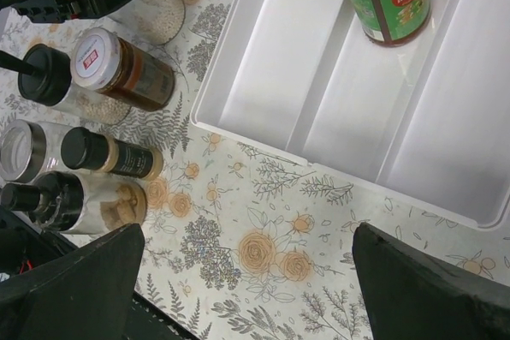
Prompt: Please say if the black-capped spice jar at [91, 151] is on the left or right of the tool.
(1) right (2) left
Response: (2)

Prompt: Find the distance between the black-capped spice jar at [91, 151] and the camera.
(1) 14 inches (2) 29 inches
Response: (1)

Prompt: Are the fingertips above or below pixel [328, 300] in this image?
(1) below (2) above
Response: (2)

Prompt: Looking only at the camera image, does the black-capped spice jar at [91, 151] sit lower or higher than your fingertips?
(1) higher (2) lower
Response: (1)

